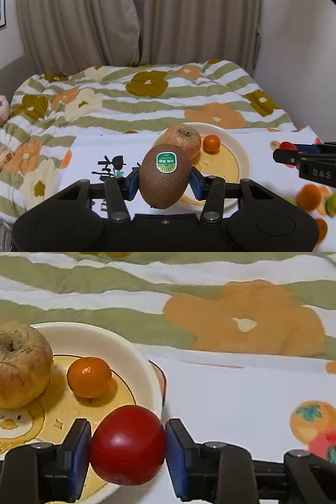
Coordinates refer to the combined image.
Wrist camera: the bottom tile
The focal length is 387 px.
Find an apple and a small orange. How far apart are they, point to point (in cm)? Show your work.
Apple: pixel (11, 363), depth ≈ 28.2 cm
Small orange: pixel (89, 377), depth ≈ 30.4 cm
Offset in the image plane ≈ 5.8 cm
Depth offset = 30.4 - 28.2 = 2.2 cm
Straight-line distance = √(offset in the image plane² + depth offset²) = √(5.8² + 2.2²) = 6.2 cm
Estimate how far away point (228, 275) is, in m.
0.725
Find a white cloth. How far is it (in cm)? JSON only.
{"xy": [300, 412], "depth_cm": 29.1}
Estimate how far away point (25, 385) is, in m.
0.286
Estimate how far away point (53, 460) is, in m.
0.102
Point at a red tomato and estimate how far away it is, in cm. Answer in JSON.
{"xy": [129, 451], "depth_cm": 12.4}
